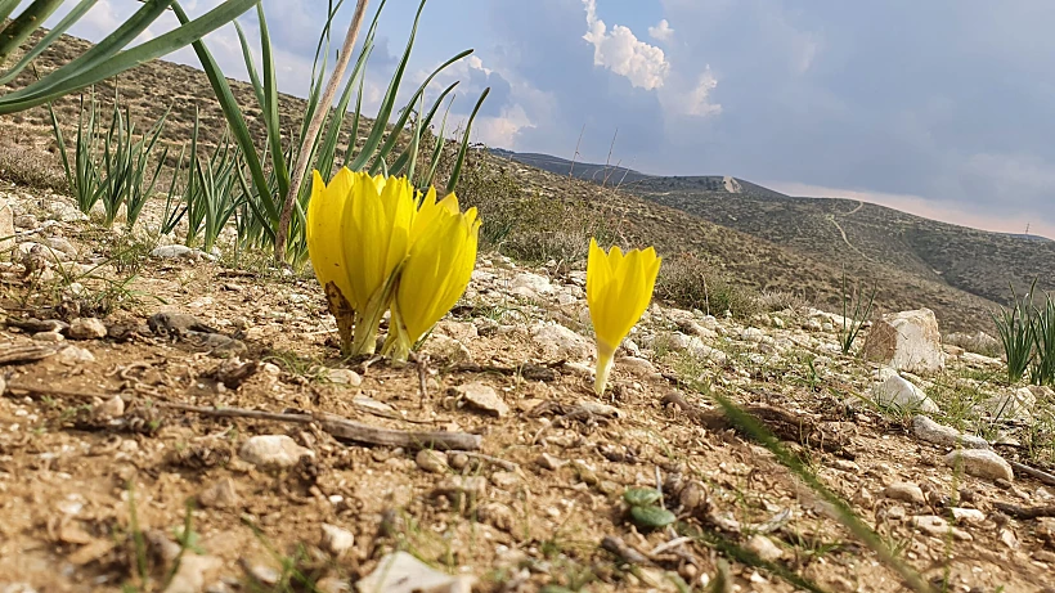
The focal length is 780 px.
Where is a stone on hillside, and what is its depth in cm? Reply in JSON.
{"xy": [907, 342], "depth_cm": 217.8}
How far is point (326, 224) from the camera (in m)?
0.885
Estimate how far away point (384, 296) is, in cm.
87.6
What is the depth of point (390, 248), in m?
0.871
